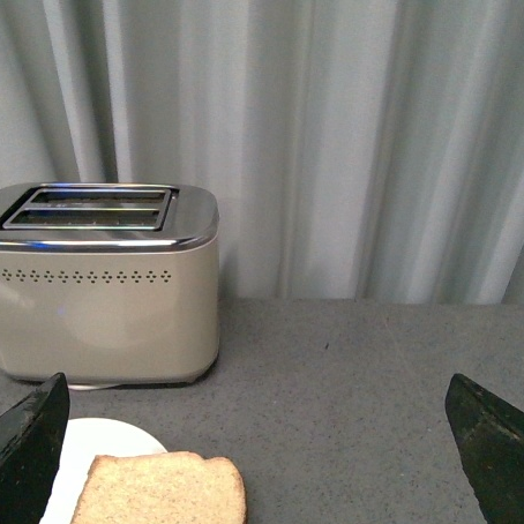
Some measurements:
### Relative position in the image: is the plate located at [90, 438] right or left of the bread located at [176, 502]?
left

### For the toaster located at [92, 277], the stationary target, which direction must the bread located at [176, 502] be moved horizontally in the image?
left

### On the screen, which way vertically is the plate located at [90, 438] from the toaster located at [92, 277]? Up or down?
down

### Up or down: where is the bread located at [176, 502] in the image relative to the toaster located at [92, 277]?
down

